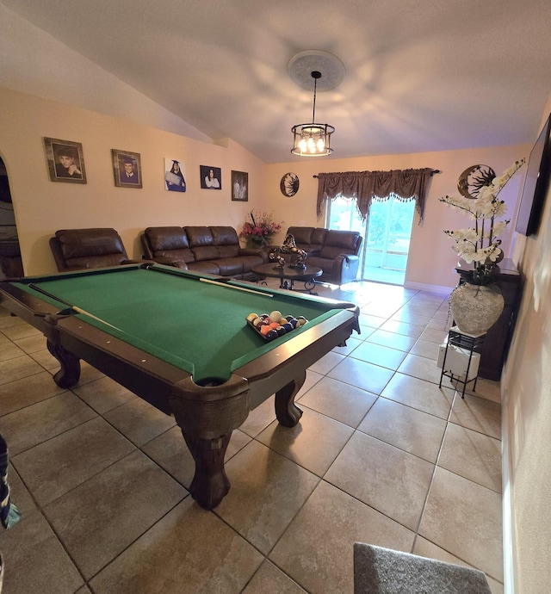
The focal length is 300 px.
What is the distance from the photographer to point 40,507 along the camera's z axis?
4.73 feet

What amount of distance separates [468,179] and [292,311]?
4822 mm

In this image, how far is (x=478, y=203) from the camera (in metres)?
2.13

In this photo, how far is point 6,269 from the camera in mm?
4805

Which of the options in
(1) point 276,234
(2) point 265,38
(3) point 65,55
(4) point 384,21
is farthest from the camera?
(1) point 276,234

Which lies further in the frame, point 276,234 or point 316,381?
point 276,234

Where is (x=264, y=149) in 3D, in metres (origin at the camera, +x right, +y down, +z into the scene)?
(-0.23, -3.12, 6.43)

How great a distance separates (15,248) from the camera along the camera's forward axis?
5.01 metres

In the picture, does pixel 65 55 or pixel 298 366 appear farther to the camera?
pixel 65 55

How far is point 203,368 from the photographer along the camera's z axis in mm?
1174

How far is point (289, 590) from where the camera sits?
115cm

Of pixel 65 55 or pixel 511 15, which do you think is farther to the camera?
pixel 65 55

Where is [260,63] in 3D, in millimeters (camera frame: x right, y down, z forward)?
(-177, -2739, 3568)

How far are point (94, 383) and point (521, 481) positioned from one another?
8.98 feet

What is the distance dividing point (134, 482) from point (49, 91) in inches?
190

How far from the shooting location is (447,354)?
2.53m

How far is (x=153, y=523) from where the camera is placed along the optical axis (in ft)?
4.51

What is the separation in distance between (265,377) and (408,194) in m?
5.47

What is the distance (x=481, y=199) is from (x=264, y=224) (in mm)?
5214

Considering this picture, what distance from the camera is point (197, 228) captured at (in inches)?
223

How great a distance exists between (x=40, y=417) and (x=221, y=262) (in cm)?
373

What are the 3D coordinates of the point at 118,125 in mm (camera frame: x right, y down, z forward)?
(-2298, -2512, 4453)

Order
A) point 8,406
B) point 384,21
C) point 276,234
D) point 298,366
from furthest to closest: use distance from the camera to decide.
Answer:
point 276,234 > point 384,21 > point 8,406 > point 298,366
